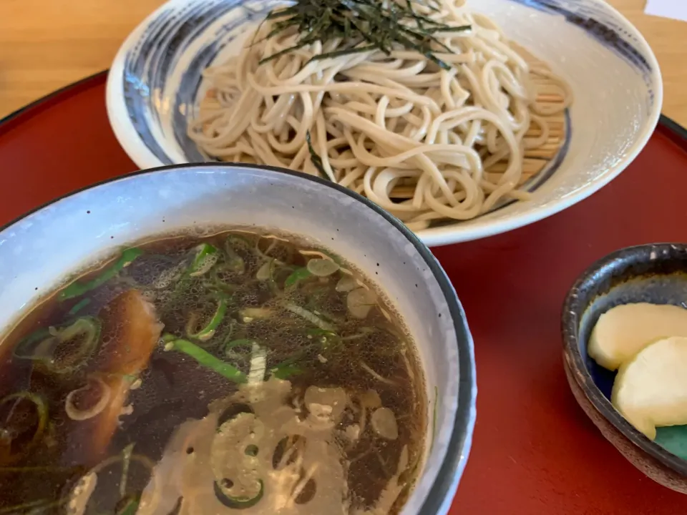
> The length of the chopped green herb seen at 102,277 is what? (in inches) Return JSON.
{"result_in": 1.1}
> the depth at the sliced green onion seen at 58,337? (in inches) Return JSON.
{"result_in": 9.4}
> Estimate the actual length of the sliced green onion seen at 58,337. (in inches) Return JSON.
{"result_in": 0.9}
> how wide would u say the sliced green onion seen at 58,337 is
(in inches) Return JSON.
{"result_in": 0.5}
